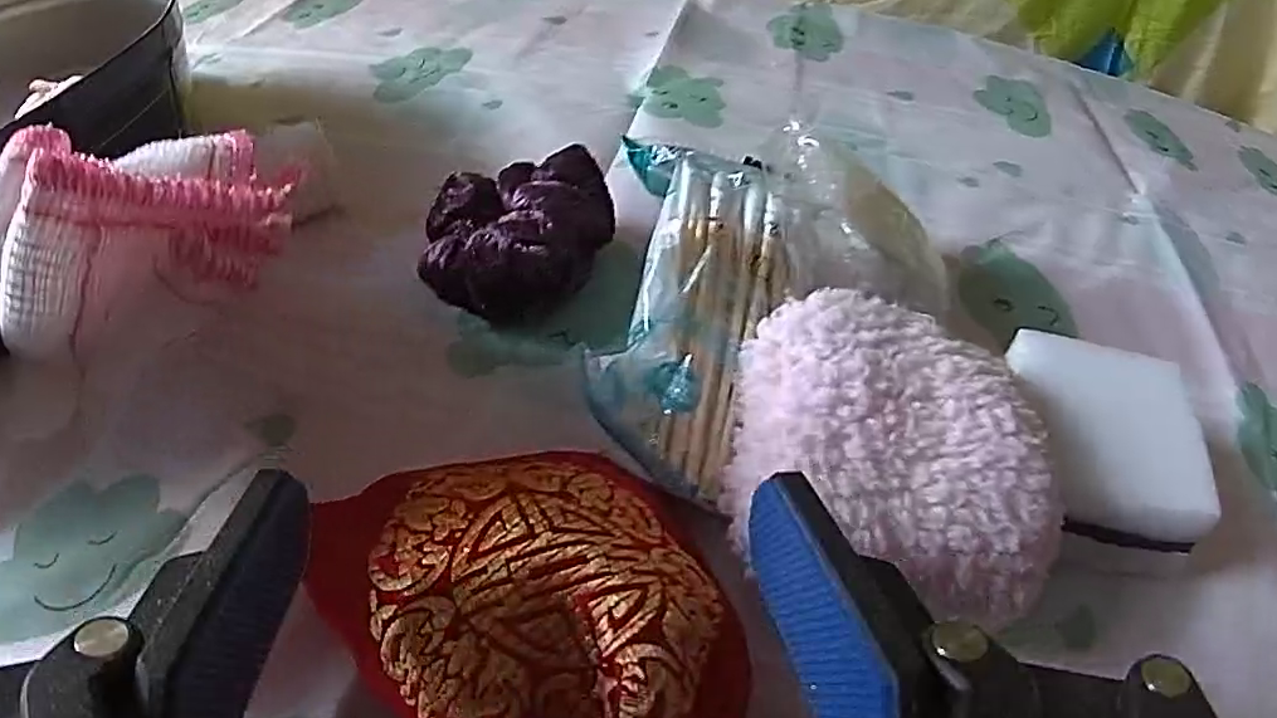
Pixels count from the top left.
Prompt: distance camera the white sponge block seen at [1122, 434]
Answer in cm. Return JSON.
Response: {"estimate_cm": 14.0}

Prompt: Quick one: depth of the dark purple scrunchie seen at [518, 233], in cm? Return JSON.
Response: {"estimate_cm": 20.9}

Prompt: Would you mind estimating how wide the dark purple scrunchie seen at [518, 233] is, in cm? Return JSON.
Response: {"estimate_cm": 5.7}

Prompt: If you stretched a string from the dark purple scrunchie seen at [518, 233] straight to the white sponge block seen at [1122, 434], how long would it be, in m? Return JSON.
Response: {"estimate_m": 0.166}

